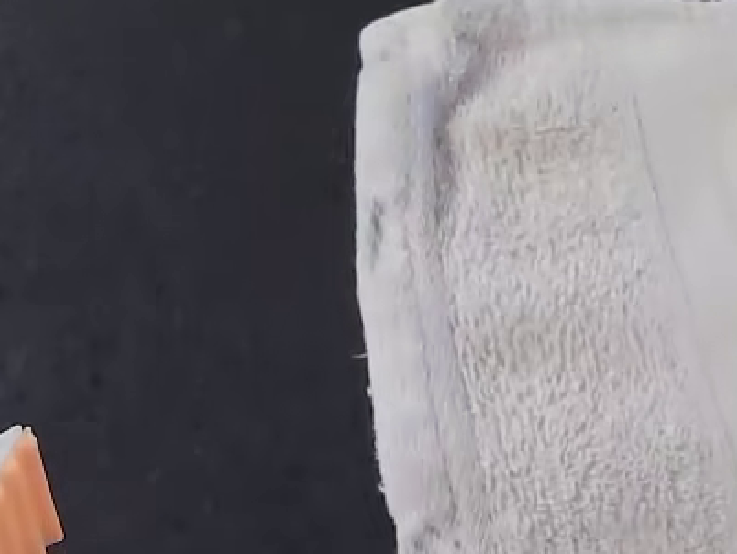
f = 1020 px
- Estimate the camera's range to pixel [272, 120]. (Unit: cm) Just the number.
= 23.9
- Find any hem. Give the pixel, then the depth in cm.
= [396, 331], 21.0 centimeters
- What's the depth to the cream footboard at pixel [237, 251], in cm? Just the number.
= Can't see any cream footboard.
